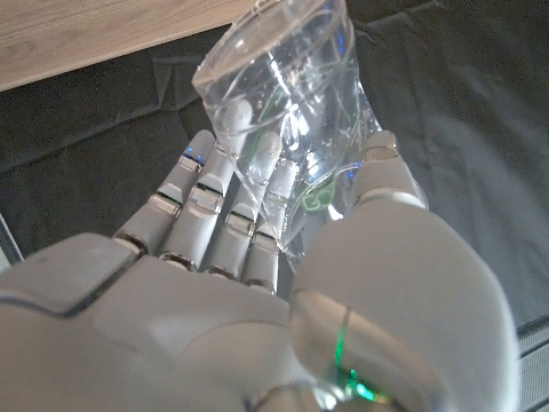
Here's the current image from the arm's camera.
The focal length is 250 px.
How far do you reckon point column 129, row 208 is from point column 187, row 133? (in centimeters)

18.1

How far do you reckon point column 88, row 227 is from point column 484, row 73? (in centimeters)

90.8

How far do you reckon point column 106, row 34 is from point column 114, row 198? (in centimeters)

25.9

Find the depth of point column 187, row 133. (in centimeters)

50.0

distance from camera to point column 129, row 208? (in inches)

19.0

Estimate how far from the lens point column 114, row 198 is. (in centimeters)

47.6

